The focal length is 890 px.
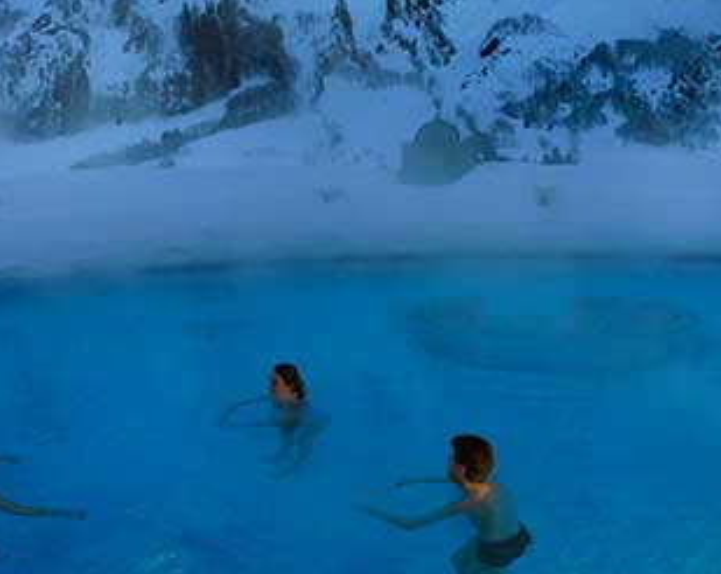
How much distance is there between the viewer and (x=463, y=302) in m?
10.5

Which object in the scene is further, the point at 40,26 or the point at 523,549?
the point at 40,26

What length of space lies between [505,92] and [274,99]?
9.98m

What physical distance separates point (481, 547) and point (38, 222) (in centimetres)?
882

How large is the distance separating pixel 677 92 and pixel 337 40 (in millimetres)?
14847

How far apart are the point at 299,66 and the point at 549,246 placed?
1143 inches

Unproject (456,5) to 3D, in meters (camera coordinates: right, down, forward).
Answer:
(4.80, -14.11, 43.45)

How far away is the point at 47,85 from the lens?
35.7m

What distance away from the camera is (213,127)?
3476 centimetres

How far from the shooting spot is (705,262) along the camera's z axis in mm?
11825

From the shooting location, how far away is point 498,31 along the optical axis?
41.3 metres

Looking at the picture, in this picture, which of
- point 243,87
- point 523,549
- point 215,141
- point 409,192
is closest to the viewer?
point 523,549

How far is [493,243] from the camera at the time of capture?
482 inches

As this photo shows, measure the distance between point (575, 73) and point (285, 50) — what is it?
503 inches

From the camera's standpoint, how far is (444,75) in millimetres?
40050

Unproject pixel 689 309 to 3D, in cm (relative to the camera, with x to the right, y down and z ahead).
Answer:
(364, 20, 1023)

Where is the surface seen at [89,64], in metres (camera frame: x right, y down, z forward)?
(-11.85, -9.72, 37.52)

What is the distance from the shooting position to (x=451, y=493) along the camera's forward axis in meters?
5.84

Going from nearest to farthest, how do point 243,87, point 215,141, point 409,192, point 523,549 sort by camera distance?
1. point 523,549
2. point 409,192
3. point 215,141
4. point 243,87

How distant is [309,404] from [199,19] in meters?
35.0

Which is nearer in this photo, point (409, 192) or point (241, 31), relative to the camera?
point (409, 192)

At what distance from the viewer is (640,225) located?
12.4 m
